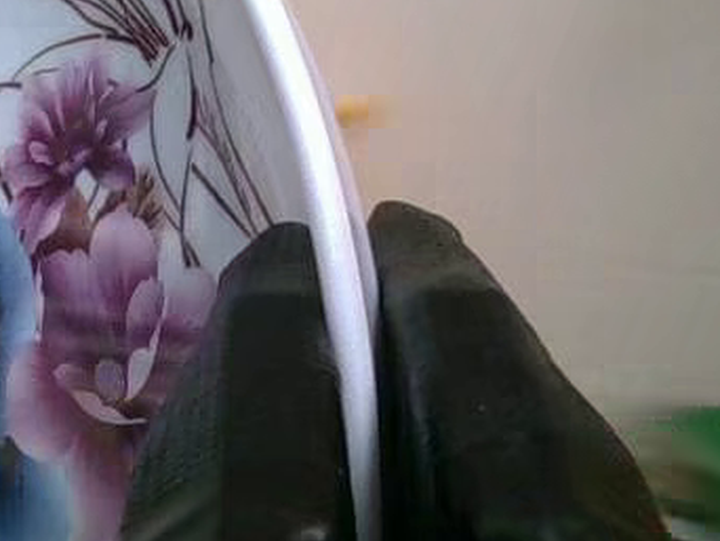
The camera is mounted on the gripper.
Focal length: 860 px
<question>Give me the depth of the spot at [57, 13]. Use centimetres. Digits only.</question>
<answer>12.3</answer>
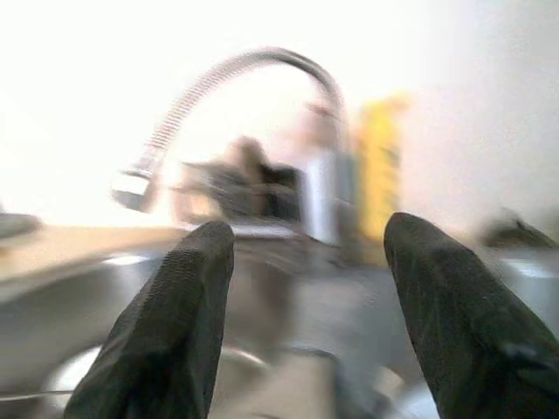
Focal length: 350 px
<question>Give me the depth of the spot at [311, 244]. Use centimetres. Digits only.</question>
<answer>49.8</answer>
